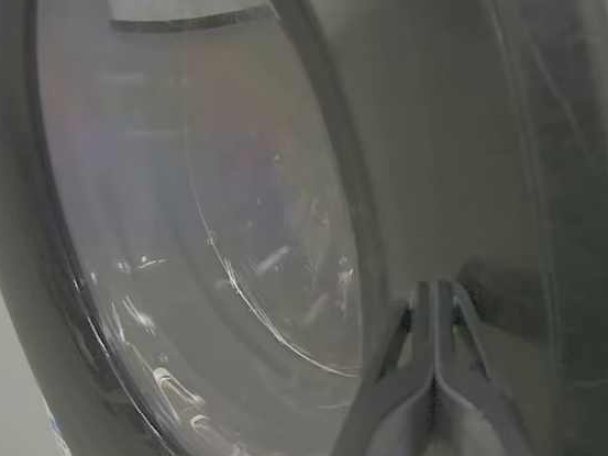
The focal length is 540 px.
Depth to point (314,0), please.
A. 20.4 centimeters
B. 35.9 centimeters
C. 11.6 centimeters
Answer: C
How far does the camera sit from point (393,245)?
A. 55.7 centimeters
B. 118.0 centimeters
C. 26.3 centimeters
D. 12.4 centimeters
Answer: D
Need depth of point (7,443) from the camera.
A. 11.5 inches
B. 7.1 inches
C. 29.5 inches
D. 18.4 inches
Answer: C
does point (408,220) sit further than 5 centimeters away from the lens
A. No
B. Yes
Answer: B
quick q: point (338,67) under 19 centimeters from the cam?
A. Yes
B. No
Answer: A
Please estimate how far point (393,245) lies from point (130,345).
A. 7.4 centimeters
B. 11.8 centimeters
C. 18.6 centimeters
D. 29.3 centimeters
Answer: D
